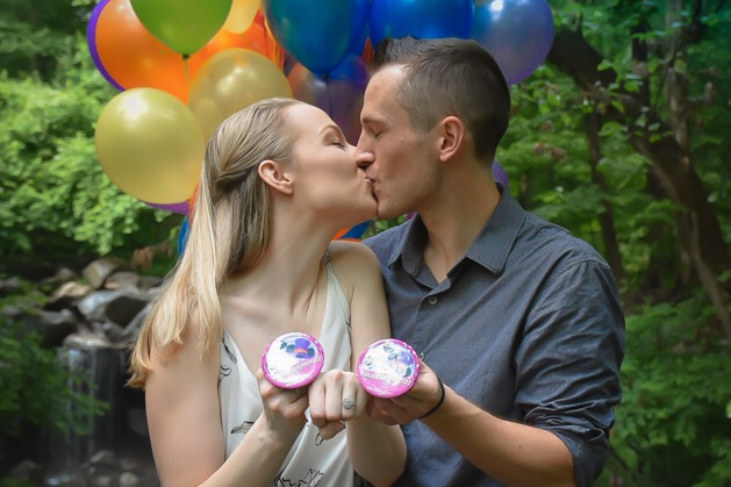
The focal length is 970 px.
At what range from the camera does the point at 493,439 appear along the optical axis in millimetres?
1482

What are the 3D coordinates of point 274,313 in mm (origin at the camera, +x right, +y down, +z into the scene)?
(-162, 124, 1727)

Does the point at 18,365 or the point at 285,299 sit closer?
the point at 285,299

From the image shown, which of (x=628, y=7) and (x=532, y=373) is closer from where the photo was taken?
(x=532, y=373)

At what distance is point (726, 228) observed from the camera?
19.2 feet

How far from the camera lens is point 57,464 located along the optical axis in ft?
30.1

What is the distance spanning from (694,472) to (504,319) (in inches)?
198

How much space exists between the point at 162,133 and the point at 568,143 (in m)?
4.43

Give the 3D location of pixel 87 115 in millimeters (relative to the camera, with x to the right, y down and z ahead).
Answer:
(-3085, -1419, 10839)

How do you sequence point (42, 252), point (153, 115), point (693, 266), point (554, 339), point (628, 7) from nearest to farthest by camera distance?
point (554, 339) < point (153, 115) < point (628, 7) < point (693, 266) < point (42, 252)

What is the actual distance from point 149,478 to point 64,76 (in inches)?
217

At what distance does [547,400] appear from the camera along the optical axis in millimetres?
1594

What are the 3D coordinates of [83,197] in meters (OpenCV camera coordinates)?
(-2.92, -0.48, 10.08)

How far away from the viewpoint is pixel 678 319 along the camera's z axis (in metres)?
6.15

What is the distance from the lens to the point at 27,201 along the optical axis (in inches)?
409

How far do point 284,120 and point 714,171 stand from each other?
5.01 metres

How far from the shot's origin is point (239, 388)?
1648 mm

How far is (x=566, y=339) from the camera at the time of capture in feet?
5.29

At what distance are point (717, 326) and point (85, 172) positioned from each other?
6656 mm

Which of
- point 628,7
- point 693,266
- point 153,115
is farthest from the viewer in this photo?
point 693,266

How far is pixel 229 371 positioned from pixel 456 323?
413 millimetres

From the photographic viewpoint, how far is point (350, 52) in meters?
2.83
